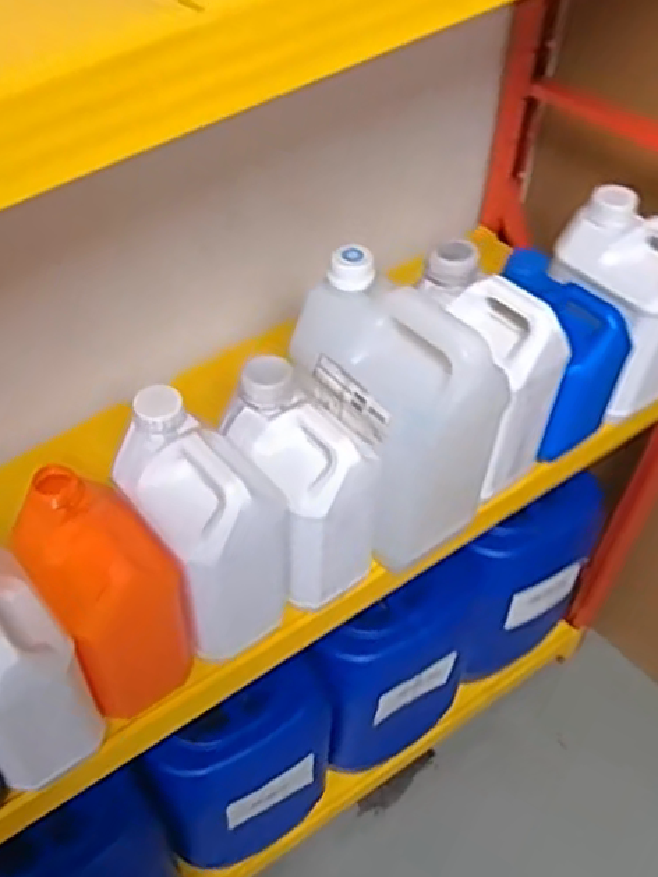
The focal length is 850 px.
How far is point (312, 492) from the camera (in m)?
0.760
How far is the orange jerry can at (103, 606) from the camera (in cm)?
76.8
